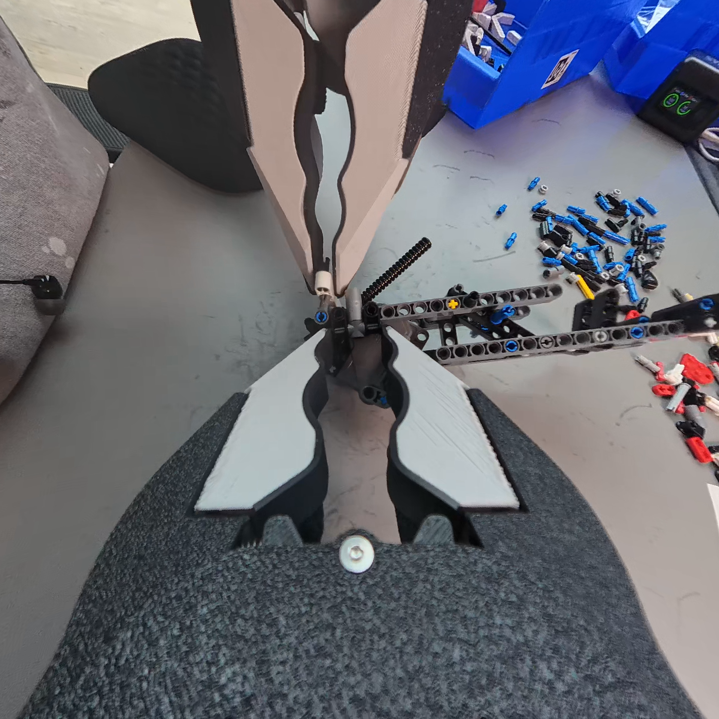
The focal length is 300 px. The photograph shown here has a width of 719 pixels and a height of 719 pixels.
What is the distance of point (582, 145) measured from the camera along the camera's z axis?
0.344 metres

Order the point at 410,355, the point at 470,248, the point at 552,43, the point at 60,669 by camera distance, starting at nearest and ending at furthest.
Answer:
the point at 60,669 < the point at 410,355 < the point at 470,248 < the point at 552,43

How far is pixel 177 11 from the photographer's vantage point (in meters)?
1.560

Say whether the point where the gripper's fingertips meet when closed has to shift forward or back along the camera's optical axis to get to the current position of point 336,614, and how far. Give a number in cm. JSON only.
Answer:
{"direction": "back", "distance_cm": 10.8}

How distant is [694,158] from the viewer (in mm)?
368

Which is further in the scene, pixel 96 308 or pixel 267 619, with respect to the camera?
pixel 96 308

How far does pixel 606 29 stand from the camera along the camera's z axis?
1.104 feet

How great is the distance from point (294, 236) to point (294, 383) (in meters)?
0.074

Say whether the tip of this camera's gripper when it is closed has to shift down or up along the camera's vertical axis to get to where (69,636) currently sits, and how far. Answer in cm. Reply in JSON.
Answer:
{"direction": "down", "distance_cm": 5.7}

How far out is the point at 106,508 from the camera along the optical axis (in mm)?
150

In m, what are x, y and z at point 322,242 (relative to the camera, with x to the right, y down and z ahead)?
(-0.018, -0.056, 0.145)

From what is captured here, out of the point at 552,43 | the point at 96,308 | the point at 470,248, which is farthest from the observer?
the point at 552,43

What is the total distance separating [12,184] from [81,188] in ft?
0.151

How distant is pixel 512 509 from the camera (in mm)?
63

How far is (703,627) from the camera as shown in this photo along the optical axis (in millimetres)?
169

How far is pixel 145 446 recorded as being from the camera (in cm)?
16.3

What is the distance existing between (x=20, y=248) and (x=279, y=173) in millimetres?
154

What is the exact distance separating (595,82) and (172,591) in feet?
2.124

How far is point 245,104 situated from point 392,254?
14.6 cm

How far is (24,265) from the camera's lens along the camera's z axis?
16.2 centimetres

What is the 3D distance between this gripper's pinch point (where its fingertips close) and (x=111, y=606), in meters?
0.124

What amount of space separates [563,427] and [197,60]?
427 millimetres

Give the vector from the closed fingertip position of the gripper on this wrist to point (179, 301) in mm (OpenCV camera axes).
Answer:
(-119, -24, 47)

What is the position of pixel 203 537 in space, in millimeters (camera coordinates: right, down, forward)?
(-30, 34, 58)

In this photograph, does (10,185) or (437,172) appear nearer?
(10,185)

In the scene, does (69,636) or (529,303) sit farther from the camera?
(529,303)

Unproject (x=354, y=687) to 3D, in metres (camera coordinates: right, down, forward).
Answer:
(-0.001, 0.042, 0.038)
